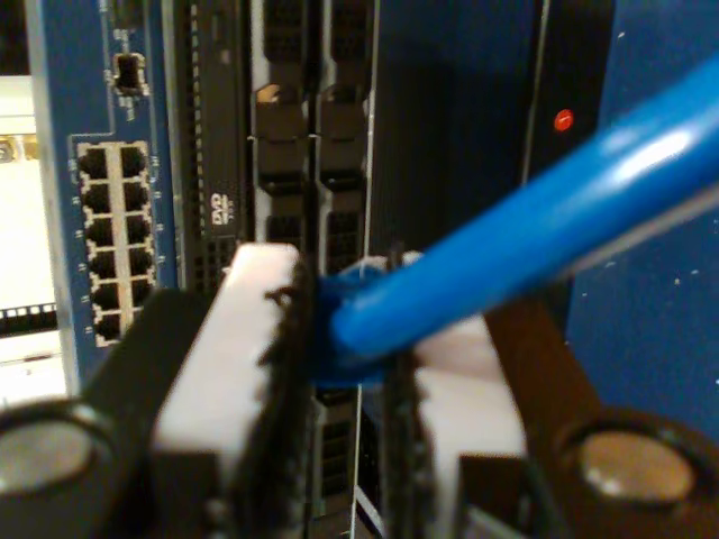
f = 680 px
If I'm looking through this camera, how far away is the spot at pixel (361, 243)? 0.323 m.
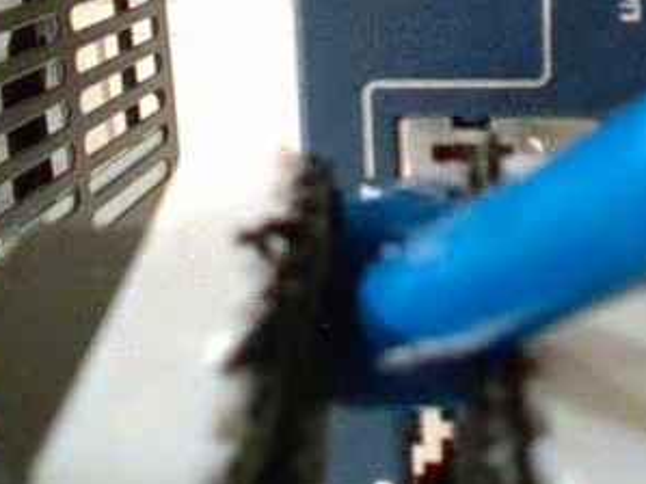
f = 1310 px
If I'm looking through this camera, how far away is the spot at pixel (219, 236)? 0.089 m.
